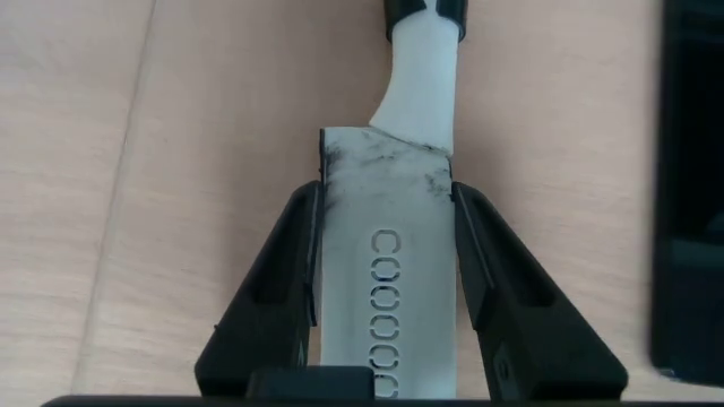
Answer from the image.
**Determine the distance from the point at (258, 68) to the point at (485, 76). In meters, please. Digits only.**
0.098

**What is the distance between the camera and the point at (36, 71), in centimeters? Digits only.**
15.1

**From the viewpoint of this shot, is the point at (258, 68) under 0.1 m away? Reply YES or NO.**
NO

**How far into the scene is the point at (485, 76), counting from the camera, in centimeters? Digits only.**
15.9

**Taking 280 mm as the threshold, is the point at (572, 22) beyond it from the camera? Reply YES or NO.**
NO

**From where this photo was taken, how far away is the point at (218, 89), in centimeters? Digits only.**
15.4

